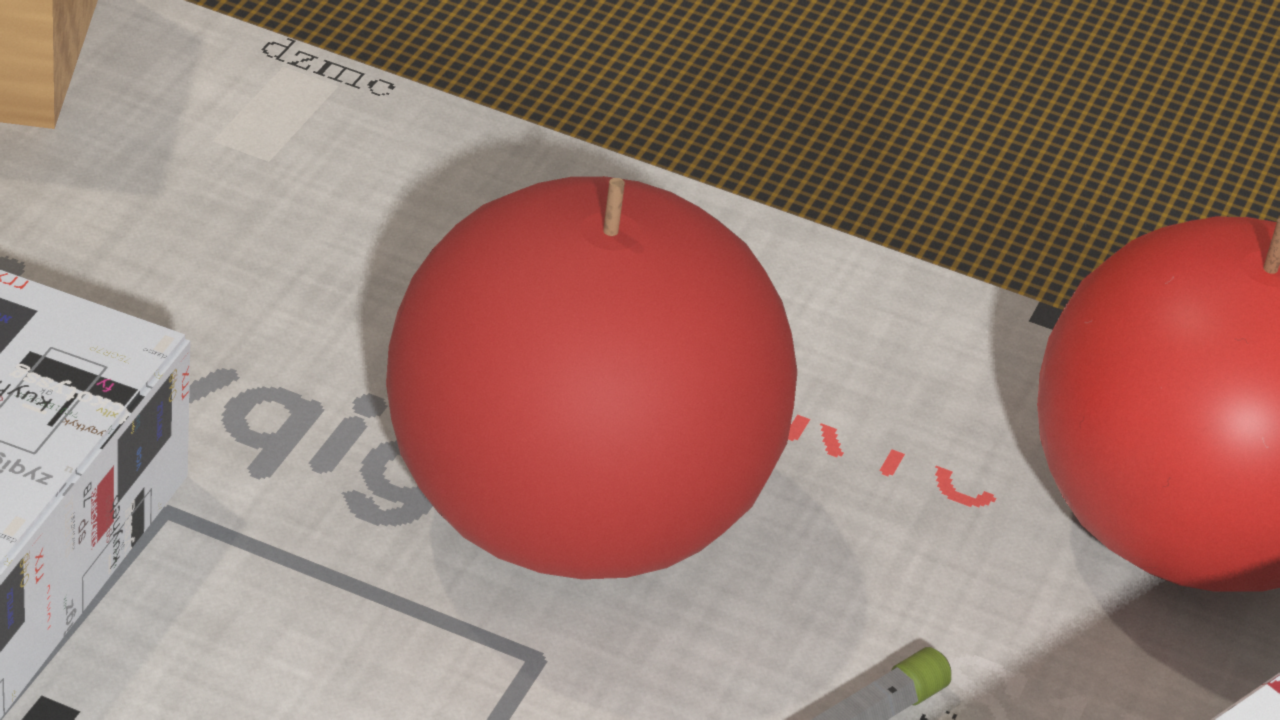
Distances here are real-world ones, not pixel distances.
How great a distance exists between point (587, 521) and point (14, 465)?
3.67 inches

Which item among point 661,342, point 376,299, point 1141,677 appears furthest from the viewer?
point 376,299

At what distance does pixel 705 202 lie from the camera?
0.645 meters

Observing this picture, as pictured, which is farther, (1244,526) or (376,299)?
(376,299)

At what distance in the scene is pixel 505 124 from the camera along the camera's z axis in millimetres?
657

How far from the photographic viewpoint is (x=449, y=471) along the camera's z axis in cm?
53.0

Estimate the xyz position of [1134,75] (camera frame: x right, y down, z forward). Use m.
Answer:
(0.290, -0.167, 1.887)

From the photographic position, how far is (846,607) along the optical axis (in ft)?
1.844

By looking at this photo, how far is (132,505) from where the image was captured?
548 millimetres

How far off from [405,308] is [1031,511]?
0.125 m

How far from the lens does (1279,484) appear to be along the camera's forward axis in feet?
1.758

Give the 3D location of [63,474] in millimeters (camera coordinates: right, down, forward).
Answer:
(-93, 19, 519)

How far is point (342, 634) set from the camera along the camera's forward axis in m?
0.544

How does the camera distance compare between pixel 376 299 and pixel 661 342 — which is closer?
pixel 661 342

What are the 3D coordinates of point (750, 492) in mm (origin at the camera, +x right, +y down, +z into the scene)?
(19, 22, 540)

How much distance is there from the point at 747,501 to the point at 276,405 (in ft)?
0.315

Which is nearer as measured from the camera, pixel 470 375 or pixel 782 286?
pixel 470 375

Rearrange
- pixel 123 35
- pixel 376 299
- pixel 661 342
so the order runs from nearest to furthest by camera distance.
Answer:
pixel 661 342 < pixel 376 299 < pixel 123 35

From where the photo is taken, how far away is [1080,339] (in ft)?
1.814

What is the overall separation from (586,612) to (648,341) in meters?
0.059

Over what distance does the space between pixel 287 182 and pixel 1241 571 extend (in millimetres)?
206

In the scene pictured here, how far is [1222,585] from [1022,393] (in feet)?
0.230

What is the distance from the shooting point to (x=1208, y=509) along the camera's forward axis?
0.539m
